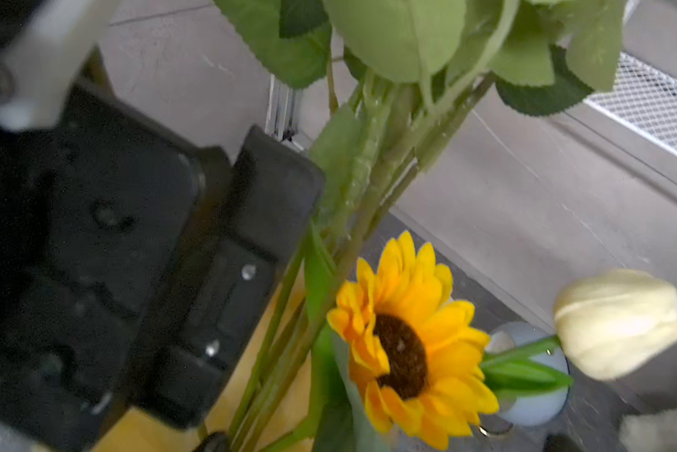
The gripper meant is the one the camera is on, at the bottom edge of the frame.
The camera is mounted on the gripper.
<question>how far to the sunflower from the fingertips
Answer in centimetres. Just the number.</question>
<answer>6.1</answer>
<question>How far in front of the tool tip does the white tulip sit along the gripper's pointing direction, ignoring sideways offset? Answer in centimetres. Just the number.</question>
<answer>6.3</answer>
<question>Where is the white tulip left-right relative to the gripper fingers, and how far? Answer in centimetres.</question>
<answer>right by 8.5</answer>
